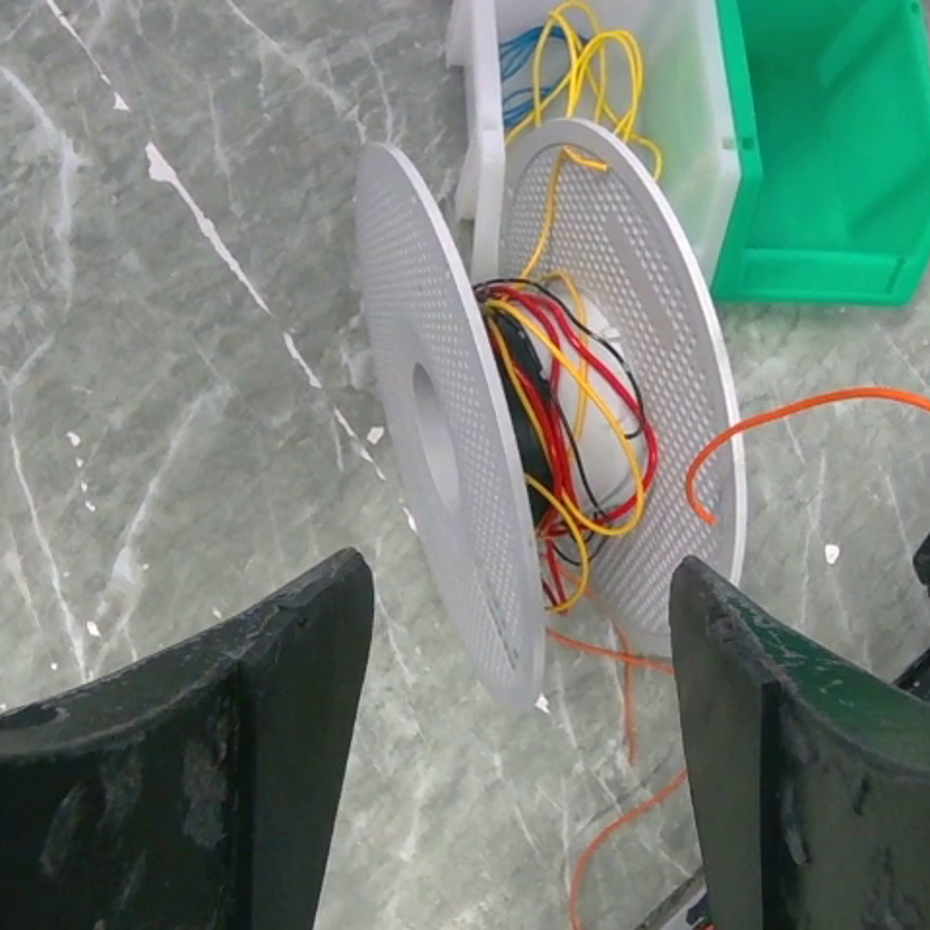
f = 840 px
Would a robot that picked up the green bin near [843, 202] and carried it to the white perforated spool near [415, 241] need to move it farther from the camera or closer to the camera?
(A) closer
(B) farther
(A)
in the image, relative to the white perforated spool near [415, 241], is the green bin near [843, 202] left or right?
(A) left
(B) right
(B)
